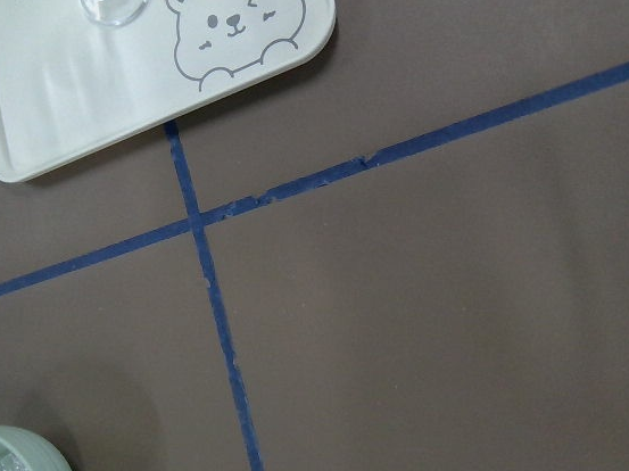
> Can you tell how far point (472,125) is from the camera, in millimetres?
about 322 millimetres
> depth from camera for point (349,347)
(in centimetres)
about 34.5 centimetres
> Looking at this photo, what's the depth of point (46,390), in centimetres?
about 42.3 centimetres
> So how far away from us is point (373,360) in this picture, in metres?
about 0.340 metres
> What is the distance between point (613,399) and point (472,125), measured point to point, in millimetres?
about 178 millimetres
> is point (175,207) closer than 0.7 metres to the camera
yep
